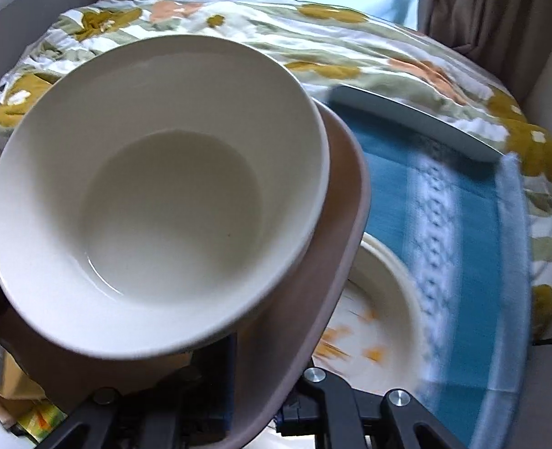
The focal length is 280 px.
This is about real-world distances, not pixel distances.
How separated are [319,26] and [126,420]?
1055mm

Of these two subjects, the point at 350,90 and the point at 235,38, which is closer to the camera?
the point at 350,90

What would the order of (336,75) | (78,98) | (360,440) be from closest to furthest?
(360,440), (78,98), (336,75)

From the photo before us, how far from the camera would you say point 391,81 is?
58.4 centimetres

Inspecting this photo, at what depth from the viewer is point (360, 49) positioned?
28.54 inches

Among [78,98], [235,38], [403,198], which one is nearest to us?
[78,98]

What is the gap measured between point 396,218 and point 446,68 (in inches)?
32.46

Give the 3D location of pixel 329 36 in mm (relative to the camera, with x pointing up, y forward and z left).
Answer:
(627, 766, -193)

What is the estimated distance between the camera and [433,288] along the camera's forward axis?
0.235 m

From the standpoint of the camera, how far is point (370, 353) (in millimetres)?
190

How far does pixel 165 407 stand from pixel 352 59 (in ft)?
2.821

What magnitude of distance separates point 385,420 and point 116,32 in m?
1.139

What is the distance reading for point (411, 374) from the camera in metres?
0.165

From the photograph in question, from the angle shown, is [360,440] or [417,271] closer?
[360,440]

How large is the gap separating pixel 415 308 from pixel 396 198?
5.16 inches

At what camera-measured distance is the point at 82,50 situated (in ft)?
2.085

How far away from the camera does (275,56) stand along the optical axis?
679 mm

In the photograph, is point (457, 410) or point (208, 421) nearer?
point (208, 421)

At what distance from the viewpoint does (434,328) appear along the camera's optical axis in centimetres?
21.7

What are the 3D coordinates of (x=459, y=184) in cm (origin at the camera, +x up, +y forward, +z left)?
(5.5, 29.7, -23.3)

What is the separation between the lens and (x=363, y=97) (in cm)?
31.5

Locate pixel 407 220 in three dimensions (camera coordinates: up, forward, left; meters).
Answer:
(0.006, 0.267, -0.137)

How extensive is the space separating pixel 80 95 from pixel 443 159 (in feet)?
1.230
